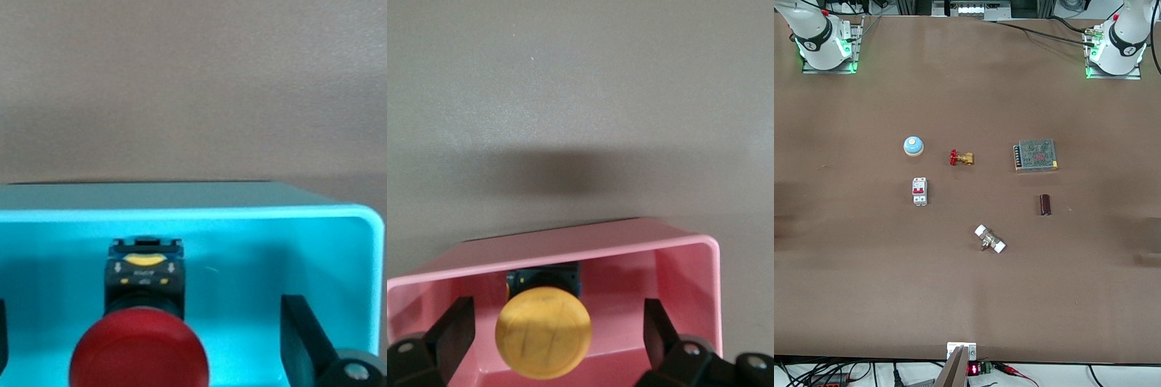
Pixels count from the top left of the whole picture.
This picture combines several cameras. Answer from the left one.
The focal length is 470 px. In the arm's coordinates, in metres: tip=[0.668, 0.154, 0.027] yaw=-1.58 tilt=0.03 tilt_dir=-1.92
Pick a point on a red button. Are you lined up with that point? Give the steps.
Red button: at (138, 367)
Where the gripper would land: (146, 307)
Offset right in the image ≈ -0.001 m
Offset up in the image ≈ -0.003 m
Image right, in the arm's axes = (cos(yaw), sin(yaw)) = (cos(-1.58), sin(-1.58)) = (-0.009, -1.000)
Image up, in the arm's axes = (-sin(yaw), cos(yaw)) = (1.000, -0.009)
Move = offset right × image right + offset up × image up = -0.001 × (-0.009, -1.000) + (-0.003) × (1.000, -0.009) = (-0.003, 0.001) m
New position = tip + move = (0.668, 0.154) + (-0.003, 0.001) = (0.665, 0.155) m
Length of the move = √((-0.003)² + 0.001²) = 0.003 m
Lined up (within 0.02 m)? 0.003 < 0.02, so yes
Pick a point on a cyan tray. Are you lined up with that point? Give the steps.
Cyan tray: at (125, 214)
Where the gripper would land: (146, 307)
Offset right in the image ≈ -0.004 m
Offset up in the image ≈ 0.039 m
Image right, in the arm's axes = (cos(yaw), sin(yaw)) = (cos(-1.58), sin(-1.58)) = (-0.009, -1.000)
Image up, in the arm's axes = (-sin(yaw), cos(yaw)) = (1.000, -0.009)
Move = offset right × image right + offset up × image up = -0.004 × (-0.009, -1.000) + 0.039 × (1.000, -0.009) = (0.039, 0.004) m
New position = tip + move = (0.668, 0.154) + (0.039, 0.004) = (0.707, 0.158) m
Length of the move = √(0.039² + 0.004²) = 0.039 m
Lined up (within 0.02 m)? 0.039 ≥ 0.02, so no
